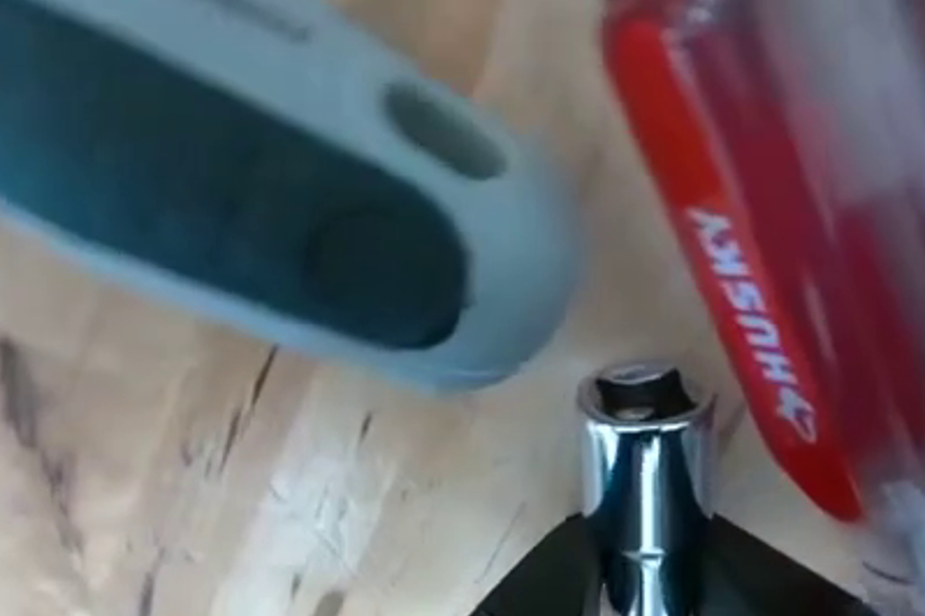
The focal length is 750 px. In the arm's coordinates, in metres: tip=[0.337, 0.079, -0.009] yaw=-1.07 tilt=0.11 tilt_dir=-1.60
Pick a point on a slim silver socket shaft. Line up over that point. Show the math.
Slim silver socket shaft: at (645, 536)
Spot straight below the gripper: (641, 536)
Error right in the picture ~ -0.002 m
Error up in the picture ~ 0.009 m
Picture right, in the arm's axes = (cos(yaw), sin(yaw)) = (cos(-1.07), sin(-1.07)) = (0.480, -0.877)
Picture up, in the arm's axes = (-sin(yaw), cos(yaw)) = (0.877, 0.480)
Move = error right * picture right + error up * picture up = -0.002 * (0.480, -0.877) + 0.009 * (0.877, 0.480) = (0.007, 0.006) m
Goal = tip + move = (0.337, 0.079) + (0.007, 0.006) = (0.344, 0.085) m
Distance to move = sqrt(0.007**2 + 0.006**2) = 0.009 m
Lined up already (within 0.02 m)? 0.009 < 0.02, so yes
